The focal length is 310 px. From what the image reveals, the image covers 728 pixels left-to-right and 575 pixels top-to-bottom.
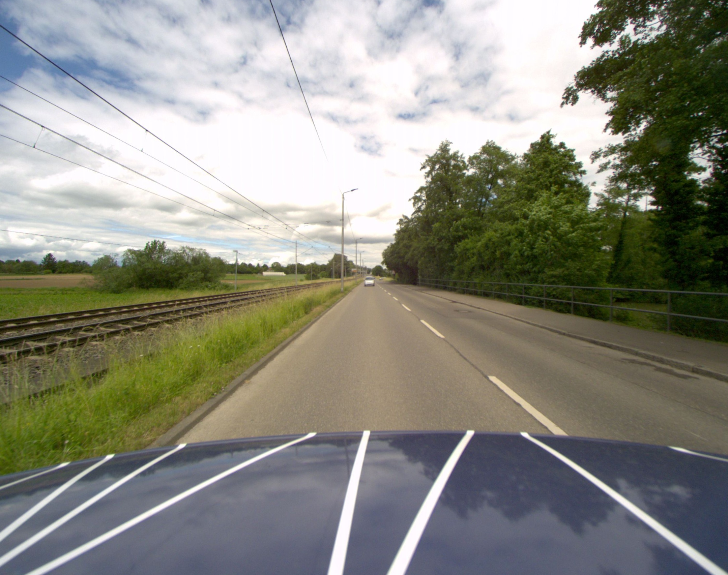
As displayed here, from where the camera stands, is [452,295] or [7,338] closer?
[7,338]

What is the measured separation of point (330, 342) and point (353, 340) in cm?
62

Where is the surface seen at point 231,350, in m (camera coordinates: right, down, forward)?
(-2.59, 1.23, 6.12)

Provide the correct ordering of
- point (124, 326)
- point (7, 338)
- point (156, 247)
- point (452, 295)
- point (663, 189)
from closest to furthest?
point (7, 338)
point (124, 326)
point (663, 189)
point (452, 295)
point (156, 247)

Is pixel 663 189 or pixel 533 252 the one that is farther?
pixel 533 252

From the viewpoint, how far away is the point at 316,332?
9.51m

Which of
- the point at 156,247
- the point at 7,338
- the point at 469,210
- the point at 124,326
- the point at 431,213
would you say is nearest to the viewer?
the point at 7,338

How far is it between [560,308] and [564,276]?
1.51 metres

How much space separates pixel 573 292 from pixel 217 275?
62.5 metres

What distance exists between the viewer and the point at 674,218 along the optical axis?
12.3 meters

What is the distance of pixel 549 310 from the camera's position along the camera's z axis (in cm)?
1477

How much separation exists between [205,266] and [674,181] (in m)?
65.3

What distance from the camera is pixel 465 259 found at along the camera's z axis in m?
25.7

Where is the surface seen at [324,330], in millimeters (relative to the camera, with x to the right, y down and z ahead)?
(-1207, 1351, 9711)

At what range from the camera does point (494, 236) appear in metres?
19.2

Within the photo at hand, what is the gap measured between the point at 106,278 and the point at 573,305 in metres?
68.5

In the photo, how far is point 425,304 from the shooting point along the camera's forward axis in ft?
57.3

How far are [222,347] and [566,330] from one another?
31.7 feet

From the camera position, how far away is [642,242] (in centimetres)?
4032

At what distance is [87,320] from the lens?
11112 millimetres

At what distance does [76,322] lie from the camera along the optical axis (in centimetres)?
1076

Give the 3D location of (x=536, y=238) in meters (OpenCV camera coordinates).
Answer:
(8.82, -2.49, 15.46)
